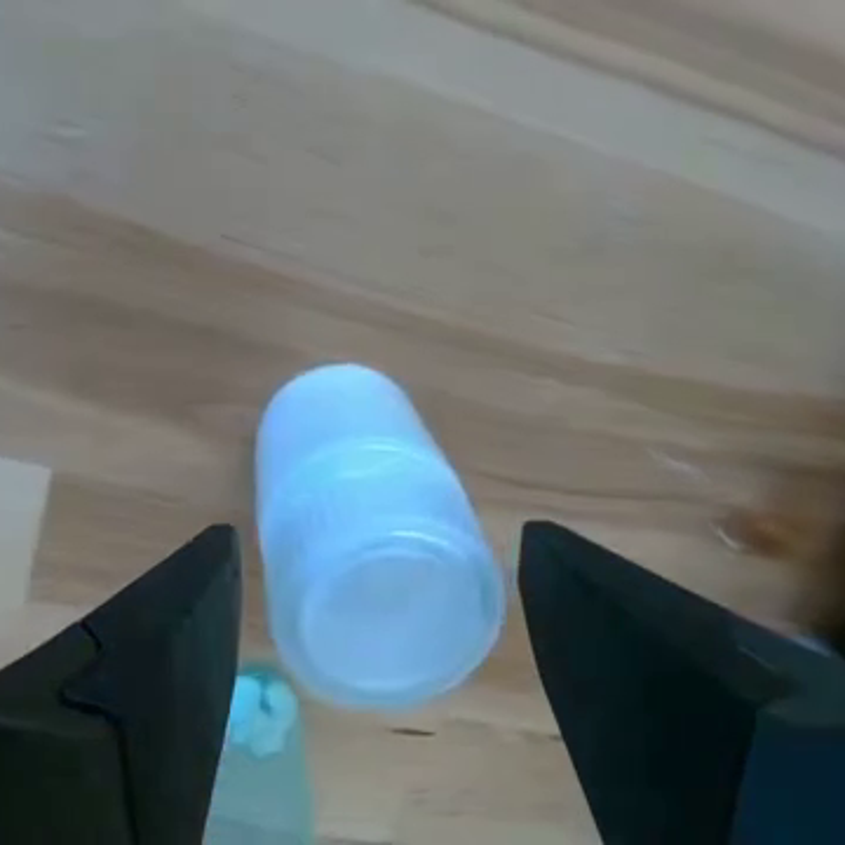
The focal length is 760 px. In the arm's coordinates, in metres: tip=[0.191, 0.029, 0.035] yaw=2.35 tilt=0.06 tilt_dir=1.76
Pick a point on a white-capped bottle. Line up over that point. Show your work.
White-capped bottle: pixel (367, 538)
Spot straight below the gripper: (397, 553)
Error right in the picture ≈ -0.005 m
Error up in the picture ≈ 0.008 m
Picture right, in the arm's axes = (cos(yaw), sin(yaw)) = (cos(2.35), sin(2.35)) = (-0.703, 0.711)
Picture up, in the arm's axes = (-sin(yaw), cos(yaw)) = (-0.711, -0.703)
Move = error right · picture right + error up · picture up = -0.005 · (-0.703, 0.711) + 0.008 · (-0.711, -0.703) = (-0.002, -0.009) m
New position = tip + move = (0.191, 0.029) + (-0.002, -0.009) = (0.189, 0.020) m
Length of the move = √((-0.002)² + (-0.009)²) = 0.009 m
Lined up before the move (within 0.02 m)? 0.009 < 0.02, so yes
